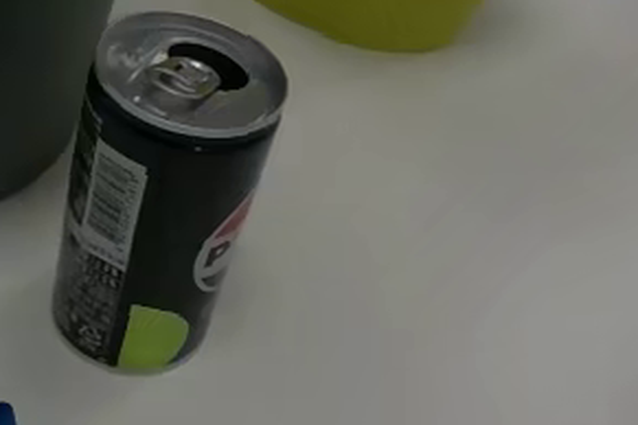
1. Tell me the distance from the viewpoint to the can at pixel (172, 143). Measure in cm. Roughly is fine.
Close to 21 cm.
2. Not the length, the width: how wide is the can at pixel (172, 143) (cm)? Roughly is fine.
It measures about 5 cm.
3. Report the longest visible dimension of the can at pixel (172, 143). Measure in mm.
Roughly 110 mm.
